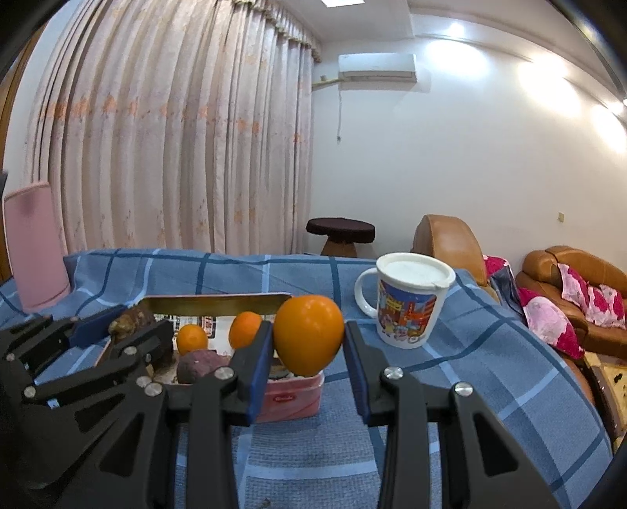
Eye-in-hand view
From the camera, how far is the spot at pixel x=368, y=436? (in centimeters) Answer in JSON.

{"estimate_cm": 15}

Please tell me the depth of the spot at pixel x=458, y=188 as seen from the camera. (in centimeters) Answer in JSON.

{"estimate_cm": 188}

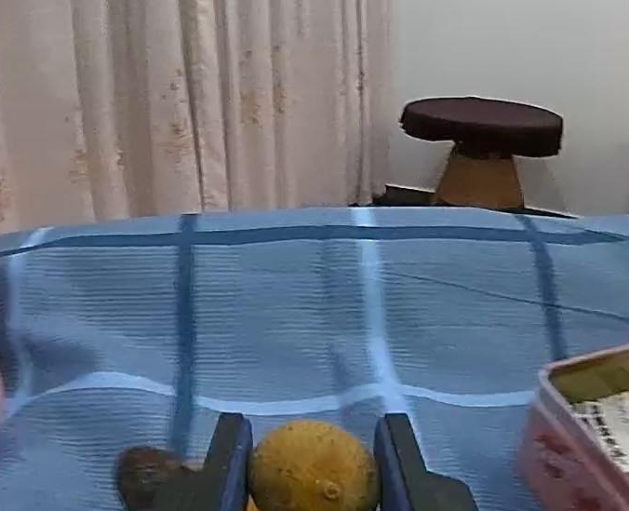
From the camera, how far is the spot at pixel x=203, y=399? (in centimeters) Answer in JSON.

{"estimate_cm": 28}

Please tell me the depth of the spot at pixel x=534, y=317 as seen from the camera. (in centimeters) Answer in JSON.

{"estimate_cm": 31}

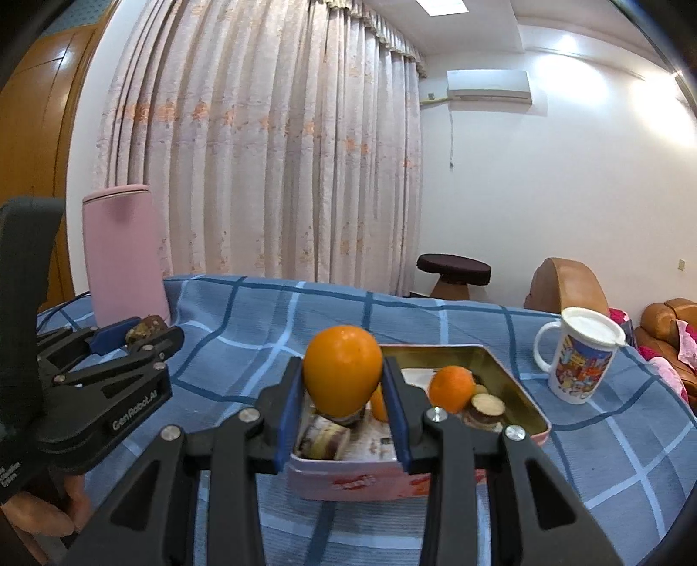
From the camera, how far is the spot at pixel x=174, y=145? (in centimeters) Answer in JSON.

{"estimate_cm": 81}

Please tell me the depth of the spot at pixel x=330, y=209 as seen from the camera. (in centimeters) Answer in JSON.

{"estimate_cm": 155}

